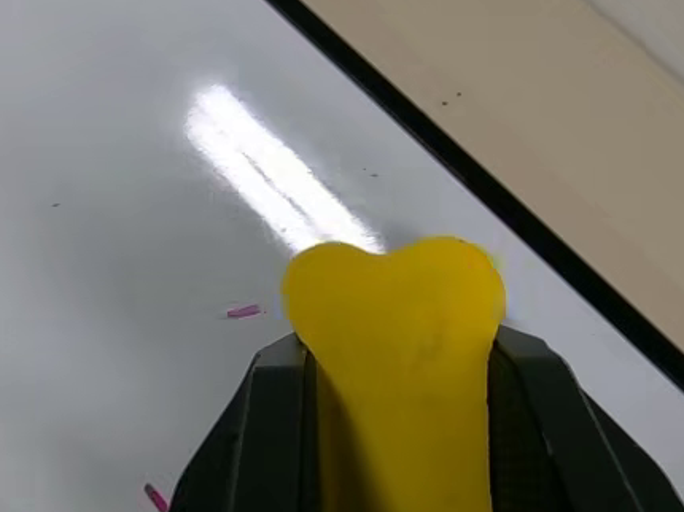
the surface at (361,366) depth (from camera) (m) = 0.088
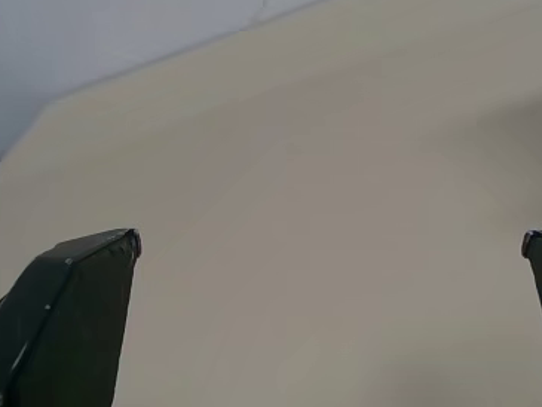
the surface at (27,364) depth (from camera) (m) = 0.062
